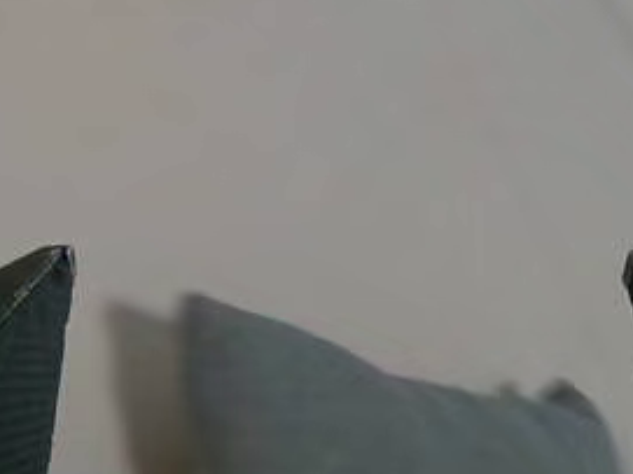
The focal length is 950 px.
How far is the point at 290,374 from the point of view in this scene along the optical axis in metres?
0.327

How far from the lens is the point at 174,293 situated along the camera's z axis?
15.28 inches

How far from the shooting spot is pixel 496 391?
49.0 centimetres

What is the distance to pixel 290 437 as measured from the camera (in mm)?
316

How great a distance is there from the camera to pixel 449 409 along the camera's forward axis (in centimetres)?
37.4

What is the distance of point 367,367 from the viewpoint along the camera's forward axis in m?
0.364

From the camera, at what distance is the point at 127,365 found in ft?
1.195
